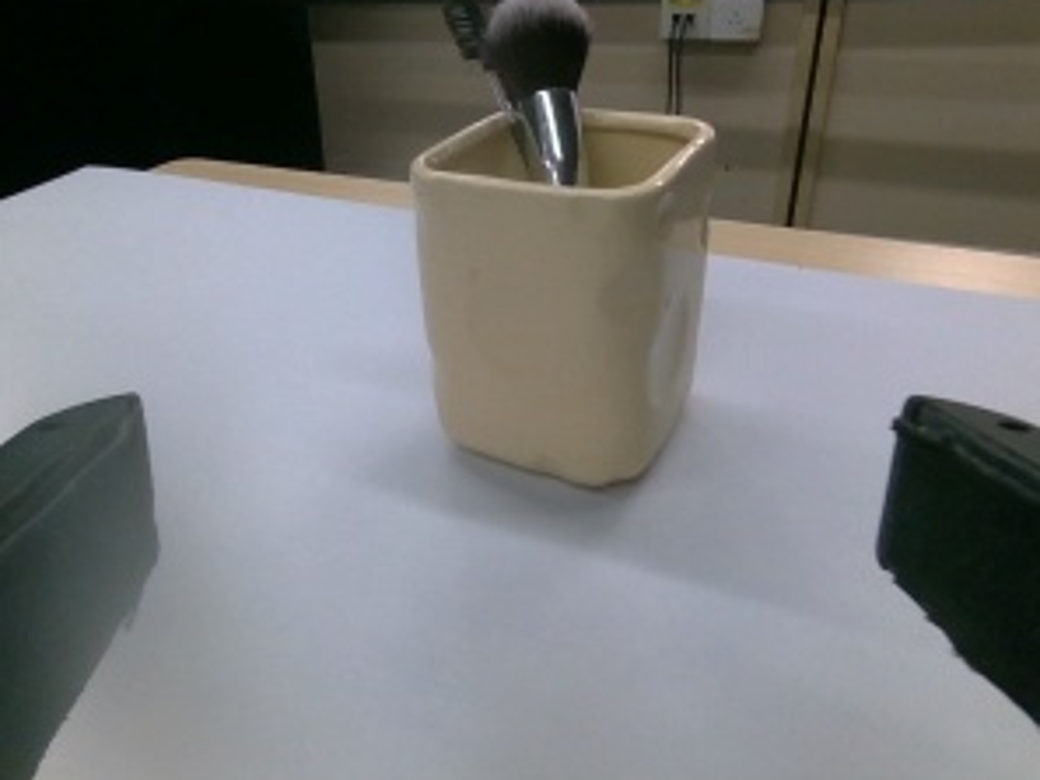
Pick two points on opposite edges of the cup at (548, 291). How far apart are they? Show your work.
Actual size: about 9.4 cm
Edges: (421, 279), (700, 306)
Size in the image = sqrt((700 - 421)^2 + (306 - 279)^2) = 280 px
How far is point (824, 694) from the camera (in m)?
0.192
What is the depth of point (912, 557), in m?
0.084
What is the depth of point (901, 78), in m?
1.251
